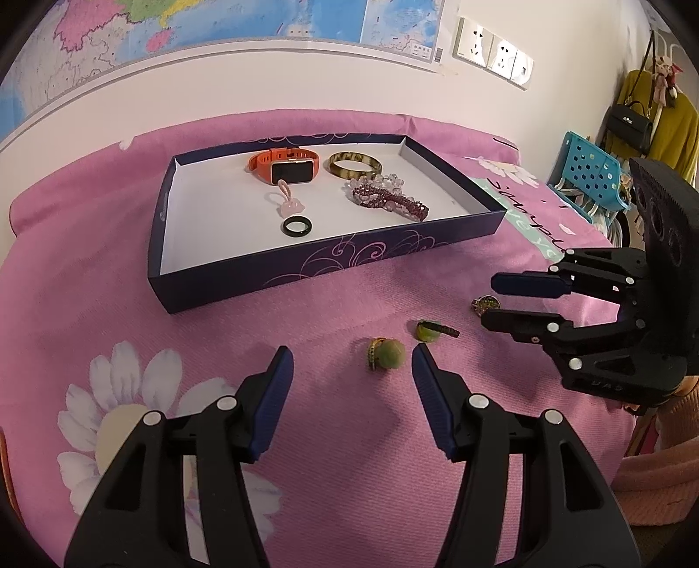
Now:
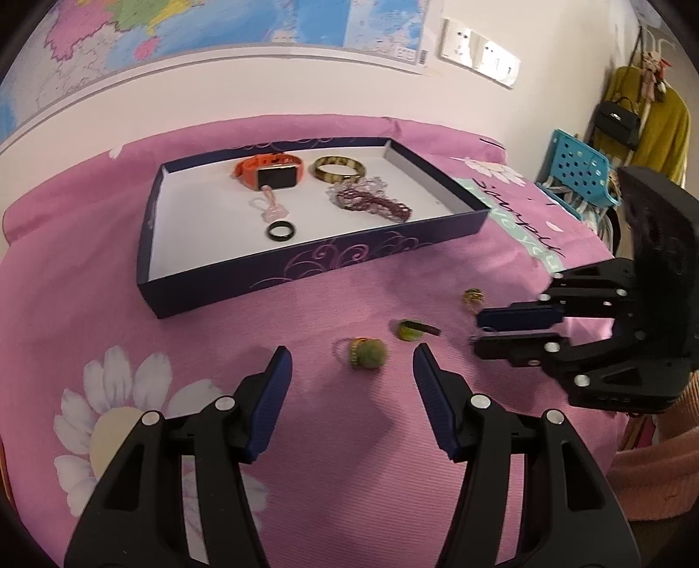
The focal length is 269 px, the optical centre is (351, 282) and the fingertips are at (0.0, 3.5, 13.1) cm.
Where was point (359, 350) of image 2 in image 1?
[377, 350]
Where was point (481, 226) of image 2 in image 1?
[496, 227]
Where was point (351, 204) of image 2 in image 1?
[367, 201]
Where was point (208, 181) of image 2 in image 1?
[222, 174]
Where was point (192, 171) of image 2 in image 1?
[205, 163]
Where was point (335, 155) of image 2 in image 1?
[350, 151]
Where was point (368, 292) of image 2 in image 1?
[386, 292]
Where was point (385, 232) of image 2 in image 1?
[403, 231]
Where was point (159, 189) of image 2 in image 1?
[171, 182]
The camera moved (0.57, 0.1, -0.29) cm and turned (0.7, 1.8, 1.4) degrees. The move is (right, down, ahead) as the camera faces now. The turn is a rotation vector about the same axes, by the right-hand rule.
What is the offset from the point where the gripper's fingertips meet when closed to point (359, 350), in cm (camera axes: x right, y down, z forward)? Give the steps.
Match in image 1: (377, 350)
Lens distortion: too large to triangulate
Estimated depth ~ 14.0 cm
Right of the camera = (x - centre x) * depth / focal length = (359 - 351) * 14.0 / 269 = 0.4 cm
Down from the camera = (y - centre y) * depth / focal length = (350 - 282) * 14.0 / 269 = 3.5 cm
From the fingertips = (right, down, depth) - fingertips = (0.4, 3.5, 14.0) - (0.0, 3.5, 13.1) = (0.4, 0.0, 0.9) cm
Between the fingers? maybe
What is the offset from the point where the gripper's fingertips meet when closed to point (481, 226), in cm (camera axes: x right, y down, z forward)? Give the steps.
Match in image 1: (496, 227)
Lens distortion: too large to triangulate
Estimated depth ~ 25.2 cm
Right of the camera ~ 13.4 cm
Down from the camera ~ -5.8 cm
From the fingertips = (right, down, depth) - fingertips = (13.4, -5.8, 25.2) - (0.0, 3.5, 13.1) = (13.4, -9.3, 12.1) cm
Between the fingers? no
